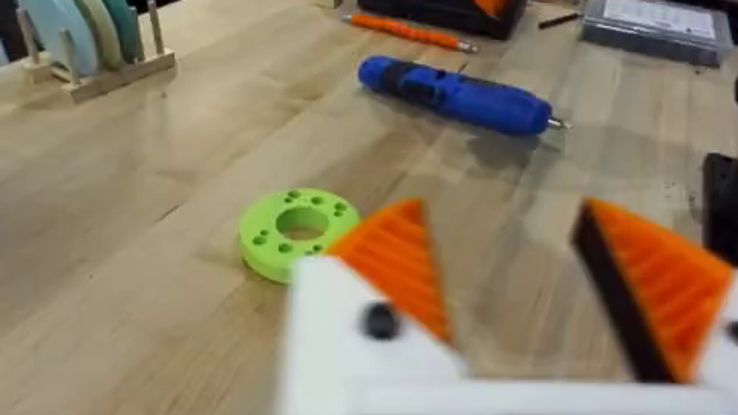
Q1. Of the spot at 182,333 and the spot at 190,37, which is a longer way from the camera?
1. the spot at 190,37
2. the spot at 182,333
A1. 1. the spot at 190,37

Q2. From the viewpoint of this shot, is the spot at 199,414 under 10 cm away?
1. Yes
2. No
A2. 2. No

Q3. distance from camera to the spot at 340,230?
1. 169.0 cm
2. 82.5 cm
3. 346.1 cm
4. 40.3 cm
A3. 4. 40.3 cm

